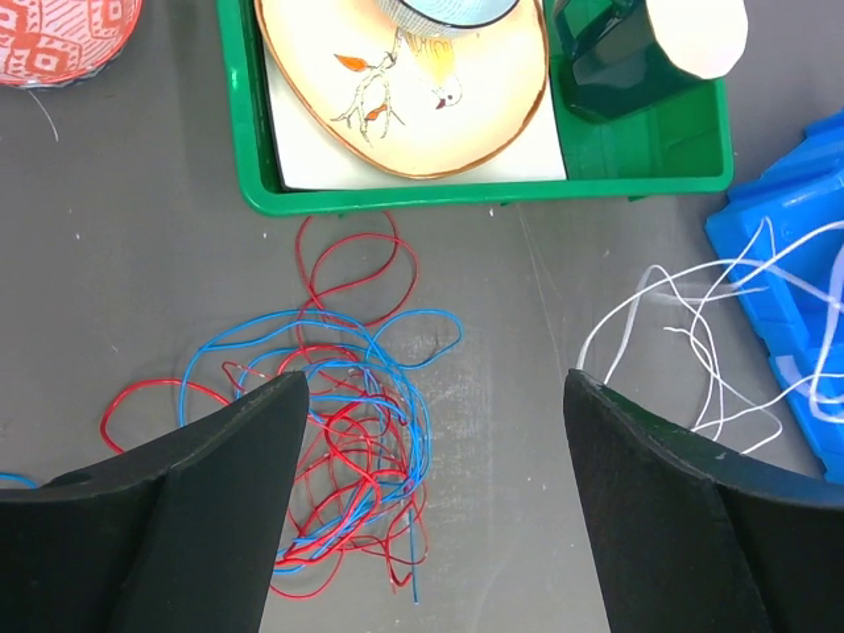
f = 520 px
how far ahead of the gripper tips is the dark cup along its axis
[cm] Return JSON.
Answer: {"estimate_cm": 27.2}
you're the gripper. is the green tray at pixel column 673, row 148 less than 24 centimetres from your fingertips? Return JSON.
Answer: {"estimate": false}
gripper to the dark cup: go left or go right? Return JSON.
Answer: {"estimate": "right"}
